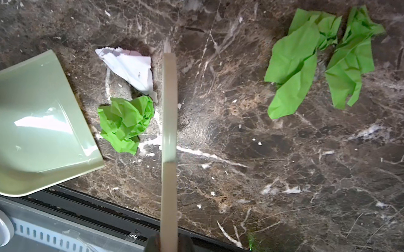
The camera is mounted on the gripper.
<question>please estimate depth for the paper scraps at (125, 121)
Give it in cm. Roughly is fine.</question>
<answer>Approximately 20 centimeters</answer>
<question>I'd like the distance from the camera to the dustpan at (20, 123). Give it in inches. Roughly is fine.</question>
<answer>Approximately 8 inches</answer>
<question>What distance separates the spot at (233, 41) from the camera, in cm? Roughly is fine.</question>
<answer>Approximately 20 centimeters</answer>
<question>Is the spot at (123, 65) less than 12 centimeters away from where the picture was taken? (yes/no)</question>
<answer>No</answer>
